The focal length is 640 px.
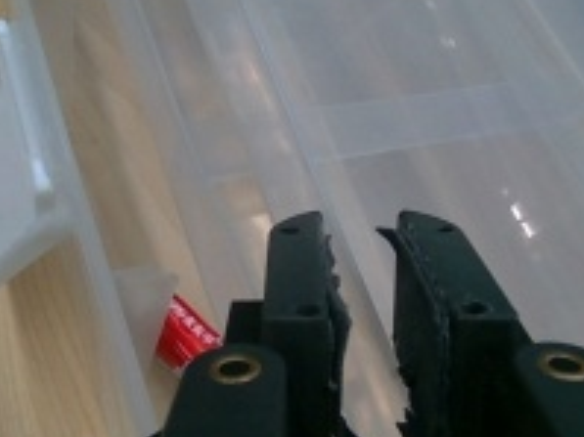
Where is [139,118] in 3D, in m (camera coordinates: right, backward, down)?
(-0.073, -0.309, -0.048)

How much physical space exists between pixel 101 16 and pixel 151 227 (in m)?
0.128

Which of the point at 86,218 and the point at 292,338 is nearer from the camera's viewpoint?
the point at 292,338

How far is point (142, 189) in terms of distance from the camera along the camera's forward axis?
0.947ft

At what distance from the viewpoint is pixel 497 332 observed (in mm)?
77

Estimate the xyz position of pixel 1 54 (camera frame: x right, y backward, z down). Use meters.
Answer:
(-0.083, -0.185, -0.047)

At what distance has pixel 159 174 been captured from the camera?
296 mm

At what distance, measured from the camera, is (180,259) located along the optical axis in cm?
27.7

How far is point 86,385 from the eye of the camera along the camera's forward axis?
239mm

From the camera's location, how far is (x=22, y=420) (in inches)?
8.90

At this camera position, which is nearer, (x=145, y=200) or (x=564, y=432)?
(x=564, y=432)

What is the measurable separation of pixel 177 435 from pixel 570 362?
0.145 ft

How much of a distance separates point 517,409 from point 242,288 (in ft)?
0.706

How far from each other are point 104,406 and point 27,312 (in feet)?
0.155

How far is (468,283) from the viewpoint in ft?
0.280

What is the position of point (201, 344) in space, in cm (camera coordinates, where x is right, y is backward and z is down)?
(-3.3, -23.6, 4.7)

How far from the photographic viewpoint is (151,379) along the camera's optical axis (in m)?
0.246

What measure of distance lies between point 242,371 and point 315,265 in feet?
0.082

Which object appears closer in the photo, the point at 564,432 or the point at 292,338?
the point at 564,432

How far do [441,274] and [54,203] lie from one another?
0.389ft

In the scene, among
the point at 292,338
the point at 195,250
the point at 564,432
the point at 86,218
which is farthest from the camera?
the point at 195,250

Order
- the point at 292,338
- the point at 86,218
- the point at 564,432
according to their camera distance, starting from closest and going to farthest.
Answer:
the point at 564,432 → the point at 292,338 → the point at 86,218

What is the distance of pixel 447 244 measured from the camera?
98mm
